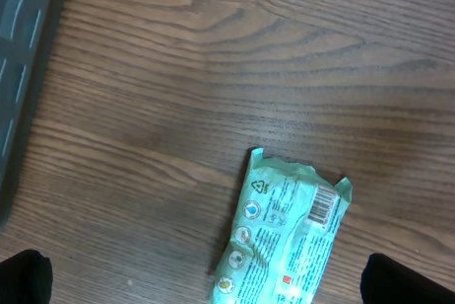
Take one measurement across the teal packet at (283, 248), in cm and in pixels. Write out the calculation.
True size ≈ 7.0 cm
Edges: (233, 230), (325, 263)
Apparent size = √((325 - 233)² + (263 - 230)²) = 98 px
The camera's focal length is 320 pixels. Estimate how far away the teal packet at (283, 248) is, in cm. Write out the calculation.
Depth = focal length × true size / apparent size = 320 × 7.0 / 98 = 22.9 cm
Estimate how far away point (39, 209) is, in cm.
26.3
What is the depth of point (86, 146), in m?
0.256
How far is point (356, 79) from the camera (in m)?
0.238
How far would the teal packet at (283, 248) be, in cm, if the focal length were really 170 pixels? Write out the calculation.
Depth = focal length × true size / apparent size = 170 × 7.0 / 98 = 12.1 cm
